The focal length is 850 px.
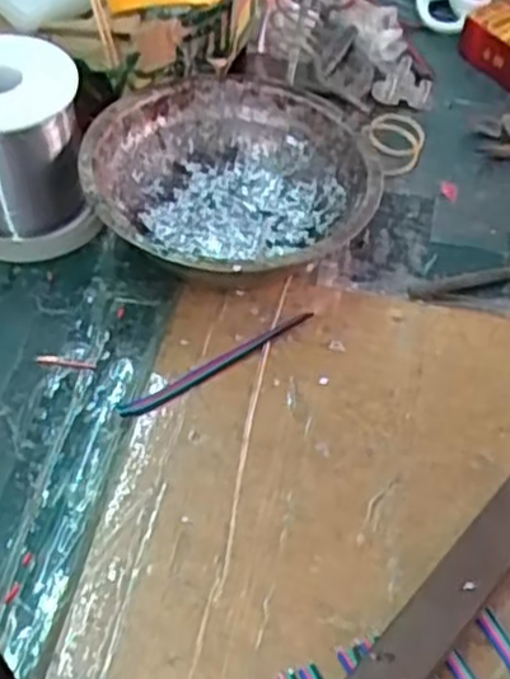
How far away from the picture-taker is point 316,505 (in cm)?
31.2

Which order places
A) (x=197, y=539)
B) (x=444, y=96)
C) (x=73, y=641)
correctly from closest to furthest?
(x=73, y=641)
(x=197, y=539)
(x=444, y=96)

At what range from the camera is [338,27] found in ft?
1.68

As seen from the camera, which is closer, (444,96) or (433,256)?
(433,256)

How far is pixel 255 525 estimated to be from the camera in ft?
1.01

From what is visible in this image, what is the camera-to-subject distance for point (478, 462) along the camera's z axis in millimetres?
329

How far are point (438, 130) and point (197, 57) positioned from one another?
13.5 centimetres

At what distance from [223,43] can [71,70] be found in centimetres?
8.7

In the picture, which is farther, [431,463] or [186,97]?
[186,97]

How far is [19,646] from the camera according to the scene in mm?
277

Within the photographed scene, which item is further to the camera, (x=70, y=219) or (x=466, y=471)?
(x=70, y=219)

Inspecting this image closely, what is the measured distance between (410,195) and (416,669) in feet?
0.83

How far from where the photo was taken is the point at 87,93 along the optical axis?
42.9 centimetres

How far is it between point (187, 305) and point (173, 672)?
0.17 m

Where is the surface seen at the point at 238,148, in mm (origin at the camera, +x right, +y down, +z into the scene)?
(-8, -93, 435)

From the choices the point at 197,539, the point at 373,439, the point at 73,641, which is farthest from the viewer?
the point at 373,439

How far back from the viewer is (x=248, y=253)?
15.58 inches

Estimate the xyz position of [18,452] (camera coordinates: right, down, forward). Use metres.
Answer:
(-0.093, 0.044, 0.330)

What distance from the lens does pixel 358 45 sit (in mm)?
499

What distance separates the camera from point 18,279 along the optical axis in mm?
393

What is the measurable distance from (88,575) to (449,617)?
12.4 cm

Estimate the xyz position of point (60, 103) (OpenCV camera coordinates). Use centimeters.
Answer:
(-8.3, -9.9, 38.0)

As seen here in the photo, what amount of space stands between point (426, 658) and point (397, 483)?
77 mm
